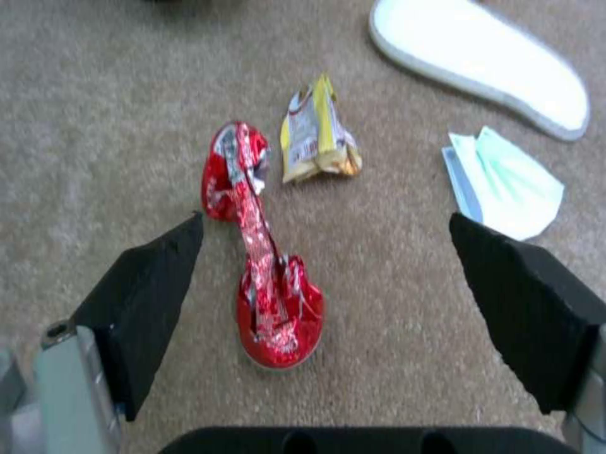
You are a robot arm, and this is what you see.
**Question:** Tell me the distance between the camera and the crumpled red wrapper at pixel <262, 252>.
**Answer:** 18.8 centimeters

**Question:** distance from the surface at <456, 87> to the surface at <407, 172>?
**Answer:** 14.5 centimeters

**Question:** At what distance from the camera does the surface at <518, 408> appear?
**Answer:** 20.5 centimeters

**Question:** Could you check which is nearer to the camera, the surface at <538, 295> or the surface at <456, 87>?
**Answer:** The surface at <538, 295>

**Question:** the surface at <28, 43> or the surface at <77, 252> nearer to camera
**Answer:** The surface at <77, 252>

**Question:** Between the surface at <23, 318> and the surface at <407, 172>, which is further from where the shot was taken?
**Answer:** The surface at <407, 172>

